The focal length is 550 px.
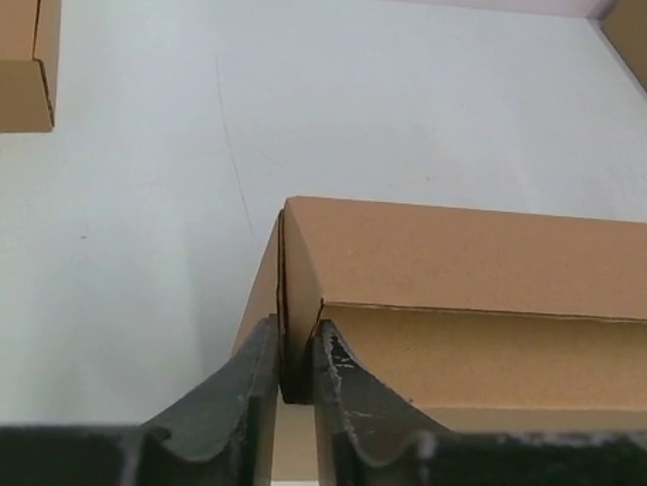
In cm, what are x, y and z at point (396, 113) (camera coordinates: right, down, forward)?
(6.4, -11.3, 49.4)

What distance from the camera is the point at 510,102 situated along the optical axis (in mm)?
544

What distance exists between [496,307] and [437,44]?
46.4 centimetres

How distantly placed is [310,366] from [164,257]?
23.3 cm

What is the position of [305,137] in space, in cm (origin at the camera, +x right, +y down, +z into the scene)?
(-1.5, -8.5, 45.0)

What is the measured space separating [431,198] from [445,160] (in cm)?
4.8

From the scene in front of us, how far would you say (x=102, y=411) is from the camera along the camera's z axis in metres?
0.297

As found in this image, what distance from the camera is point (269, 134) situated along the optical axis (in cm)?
44.2

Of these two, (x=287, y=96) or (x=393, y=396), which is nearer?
(x=393, y=396)

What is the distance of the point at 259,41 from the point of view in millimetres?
499

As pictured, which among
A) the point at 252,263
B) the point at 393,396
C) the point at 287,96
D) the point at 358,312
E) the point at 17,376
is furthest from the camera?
the point at 287,96

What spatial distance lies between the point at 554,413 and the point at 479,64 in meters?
0.456

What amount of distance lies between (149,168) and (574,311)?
313 millimetres

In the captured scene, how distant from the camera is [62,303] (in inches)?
12.80

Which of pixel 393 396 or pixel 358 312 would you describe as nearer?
pixel 393 396

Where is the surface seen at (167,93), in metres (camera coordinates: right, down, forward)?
(-0.124, -0.118, 0.438)

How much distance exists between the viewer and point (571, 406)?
0.591 feet

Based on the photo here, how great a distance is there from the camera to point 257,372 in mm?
105

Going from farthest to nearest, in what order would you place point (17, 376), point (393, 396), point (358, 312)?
1. point (17, 376)
2. point (358, 312)
3. point (393, 396)

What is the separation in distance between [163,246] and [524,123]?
0.359 m

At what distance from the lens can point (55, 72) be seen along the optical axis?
40.8 cm

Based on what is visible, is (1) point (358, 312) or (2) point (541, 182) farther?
(2) point (541, 182)

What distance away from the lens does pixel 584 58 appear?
0.618 meters
